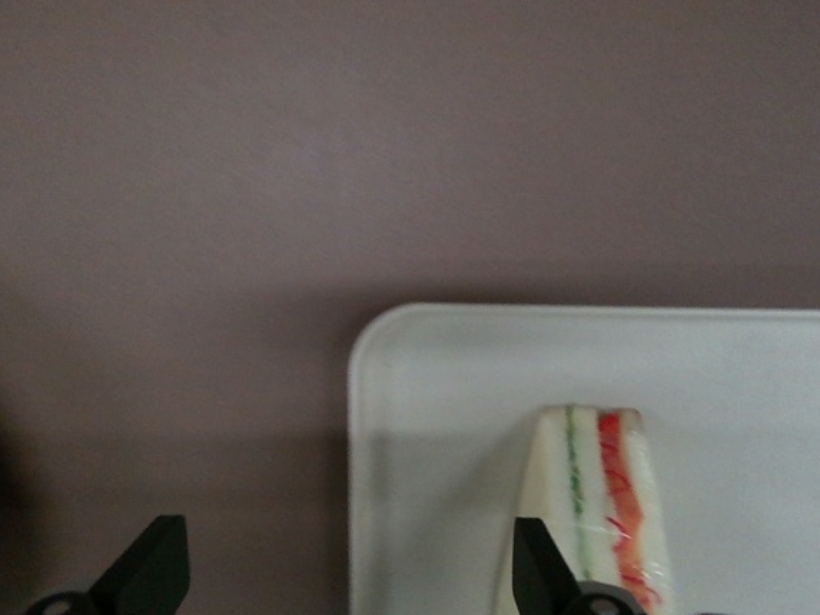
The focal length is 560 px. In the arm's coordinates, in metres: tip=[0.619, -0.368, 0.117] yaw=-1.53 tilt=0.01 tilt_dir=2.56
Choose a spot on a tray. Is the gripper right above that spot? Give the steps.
Tray: at (435, 425)
Going straight down, the gripper lands at: (371, 412)
Offset right in the picture ≈ 0.032 m
Offset up in the picture ≈ -0.008 m
Picture right, in the arm's axes = (cos(yaw), sin(yaw)) = (cos(-1.53), sin(-1.53)) = (0.041, -0.999)
Picture up, in the arm's axes = (-sin(yaw), cos(yaw)) = (0.999, 0.041)
Move = offset right × picture right + offset up × picture up = 0.032 × (0.041, -0.999) + (-0.008) × (0.999, 0.041) = (-0.007, -0.032) m
New position = tip + move = (0.619, -0.368) + (-0.007, -0.032) = (0.612, -0.400) m
Length of the move = √((-0.007)² + (-0.032)²) = 0.033 m
Lined up (within 0.02 m)? 0.033 ≥ 0.02, so no
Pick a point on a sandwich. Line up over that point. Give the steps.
Sandwich: at (596, 524)
Going straight down, the gripper lands at: (371, 412)
Offset right in the picture ≈ 0.100 m
Offset up in the picture ≈ -0.042 m
Picture right, in the arm's axes = (cos(yaw), sin(yaw)) = (cos(-1.53), sin(-1.53)) = (0.041, -0.999)
Picture up, in the arm's axes = (-sin(yaw), cos(yaw)) = (0.999, 0.041)
Move = offset right × picture right + offset up × picture up = 0.100 × (0.041, -0.999) + (-0.042) × (0.999, 0.041) = (-0.038, -0.102) m
New position = tip + move = (0.619, -0.368) + (-0.038, -0.102) = (0.581, -0.470) m
Length of the move = √((-0.038)² + (-0.102)²) = 0.109 m
Lined up before moving (within 0.02 m)? 0.109 ≥ 0.02, so no
